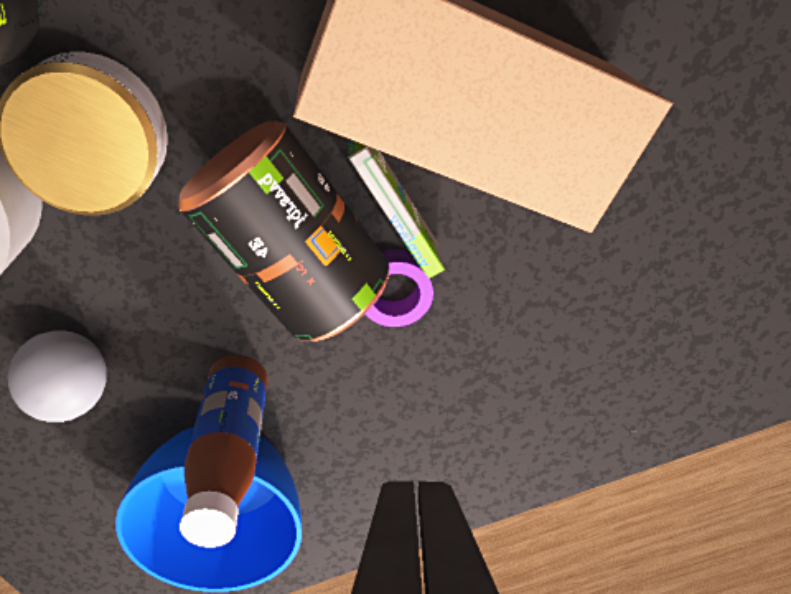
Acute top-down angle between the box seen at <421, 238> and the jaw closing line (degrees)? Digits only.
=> 57
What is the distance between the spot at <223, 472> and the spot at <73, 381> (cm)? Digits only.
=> 11.7
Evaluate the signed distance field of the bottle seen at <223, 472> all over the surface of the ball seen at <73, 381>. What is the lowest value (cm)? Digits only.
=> 6.4
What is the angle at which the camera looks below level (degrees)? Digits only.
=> 59
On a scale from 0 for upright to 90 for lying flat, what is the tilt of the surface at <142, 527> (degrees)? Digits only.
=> 11
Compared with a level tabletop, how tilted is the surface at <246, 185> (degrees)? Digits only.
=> 18
